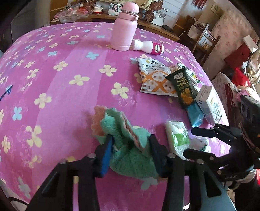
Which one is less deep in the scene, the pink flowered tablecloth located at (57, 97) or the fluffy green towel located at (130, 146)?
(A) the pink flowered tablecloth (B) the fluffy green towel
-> B
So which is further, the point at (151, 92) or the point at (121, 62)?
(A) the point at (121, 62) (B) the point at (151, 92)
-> A
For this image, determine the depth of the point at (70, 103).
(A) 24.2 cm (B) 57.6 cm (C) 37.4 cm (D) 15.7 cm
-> D
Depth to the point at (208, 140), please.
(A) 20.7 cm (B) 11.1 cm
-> A
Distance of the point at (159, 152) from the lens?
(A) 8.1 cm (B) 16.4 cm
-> A
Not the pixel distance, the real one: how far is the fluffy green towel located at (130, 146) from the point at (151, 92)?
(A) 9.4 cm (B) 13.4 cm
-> B
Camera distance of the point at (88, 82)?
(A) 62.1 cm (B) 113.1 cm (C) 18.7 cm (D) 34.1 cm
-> C
